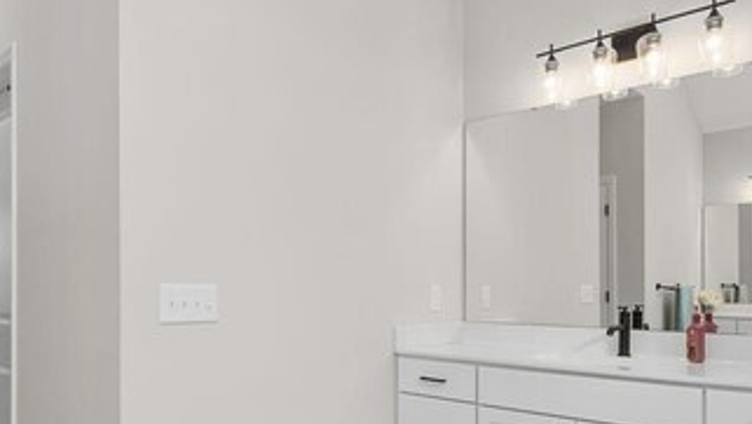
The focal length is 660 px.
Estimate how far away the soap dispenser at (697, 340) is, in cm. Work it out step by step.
Endpoints: (697, 309), (694, 364)
Real size ~ 20.3 cm
Size in the image = sqrt((697 - 694)**2 + (364 - 309)**2) = 55 px
Distance from the camera = focal length * real size / size in the image = 660 * 20.3 / 55 = 243.6 cm
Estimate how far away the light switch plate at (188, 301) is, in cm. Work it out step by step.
Endpoints: (158, 304), (219, 304)
Real size ~ 18.8 cm
Size in the image = 219 - 158 = 61 px
Distance from the camera = focal length * real size / size in the image = 660 * 18.8 / 61 = 203.4 cm
